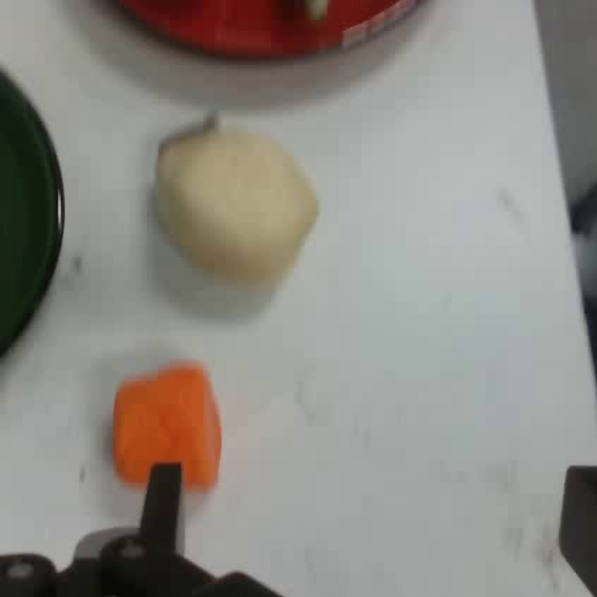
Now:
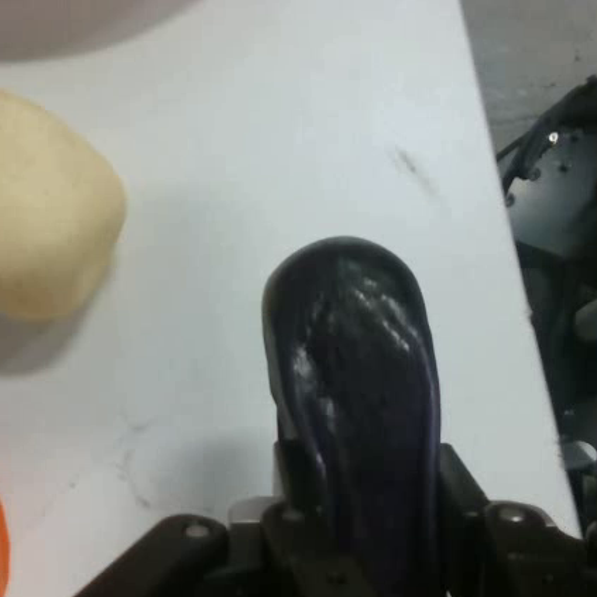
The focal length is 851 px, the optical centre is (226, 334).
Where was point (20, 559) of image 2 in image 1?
[226, 448]
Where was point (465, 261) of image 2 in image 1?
[544, 270]
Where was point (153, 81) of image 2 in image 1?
[331, 133]
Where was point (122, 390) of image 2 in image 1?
[300, 341]
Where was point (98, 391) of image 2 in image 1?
[283, 340]
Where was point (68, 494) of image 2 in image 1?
[260, 408]
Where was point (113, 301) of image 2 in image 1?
[297, 280]
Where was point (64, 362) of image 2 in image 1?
[261, 319]
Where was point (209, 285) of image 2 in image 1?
[363, 274]
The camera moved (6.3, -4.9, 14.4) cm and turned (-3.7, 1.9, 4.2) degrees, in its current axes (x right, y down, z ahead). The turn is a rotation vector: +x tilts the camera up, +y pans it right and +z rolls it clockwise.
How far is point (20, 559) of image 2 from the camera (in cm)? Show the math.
Match in image 1: (226, 448)
Lens distortion: small
Corrected for the turn = (226, 448) rotated by (3.7, -1.9, -4.2) degrees = (204, 393)
Disparity in x = 204 - 20 = 184 px
Pixels from centre = 204 - 226 = -22 px
Depth = (focal length * move right - pixels from centre * move ahead) / disparity = (851 * 6.3 - (-22) * 14.4) / 184 = (5361.3 - (-316.8)) / 184 = 5678.1 / 184 = 30.9 cm
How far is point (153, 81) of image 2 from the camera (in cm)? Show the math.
Match in image 1: (331, 133)
Lens distortion: small
Corrected for the turn = (331, 133) rotated by (3.7, -1.9, -4.2) degrees = (287, 69)
Disparity in x = 287 - 153 = 134 px
Pixels from centre = 287 - 226 = 61 px
Depth = (focal length * move right - pixels from centre * move ahead) / disparity = (851 * 6.3 - 61 * 14.4) / 134 = (5361.3 - 878.4) / 134 = 4482.9 / 134 = 33.5 cm
